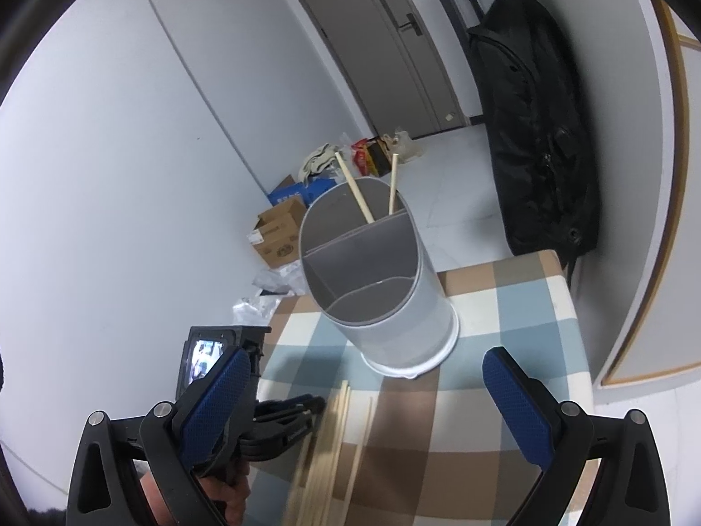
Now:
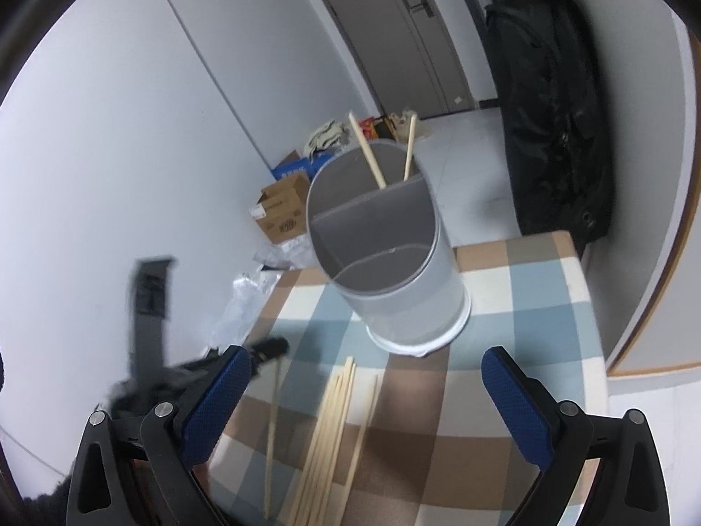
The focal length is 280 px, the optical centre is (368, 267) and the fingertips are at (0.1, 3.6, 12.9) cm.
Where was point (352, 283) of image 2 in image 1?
[343, 315]
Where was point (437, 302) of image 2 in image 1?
[425, 327]
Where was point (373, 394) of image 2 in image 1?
[368, 415]
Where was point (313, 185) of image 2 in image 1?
[305, 221]
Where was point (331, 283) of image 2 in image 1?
[325, 314]
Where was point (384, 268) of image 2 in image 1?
[371, 300]
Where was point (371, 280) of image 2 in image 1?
[361, 312]
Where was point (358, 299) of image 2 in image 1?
[350, 328]
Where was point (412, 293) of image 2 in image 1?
[401, 320]
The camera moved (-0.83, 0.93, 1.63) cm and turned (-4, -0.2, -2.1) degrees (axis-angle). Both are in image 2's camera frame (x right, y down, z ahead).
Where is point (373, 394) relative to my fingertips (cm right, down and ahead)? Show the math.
Same point in image 1: (368, 415)
Lens distortion: too large to triangulate
Estimated depth ≈ 24.8 cm
Right of the camera ≈ 0.5 cm
Down from the camera ≈ 12.2 cm
From the fingertips = (right, down, depth) − fingertips = (0.5, 12.2, 24.8) − (0.1, 3.6, 12.9) = (0.4, 8.6, 11.9) cm
Between the fingers? no
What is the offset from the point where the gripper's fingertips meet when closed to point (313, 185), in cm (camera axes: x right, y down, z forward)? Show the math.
Same point in image 1: (305, 221)
Lens distortion: too large to triangulate
Estimated depth ≈ 24.2 cm
Right of the camera ≈ -4.9 cm
Down from the camera ≈ -7.4 cm
From the fingertips = (right, down, depth) − fingertips = (-4.9, -7.4, 24.2) − (0.1, 3.6, 12.9) = (-5.0, -11.0, 11.3) cm
Between the fingers? no
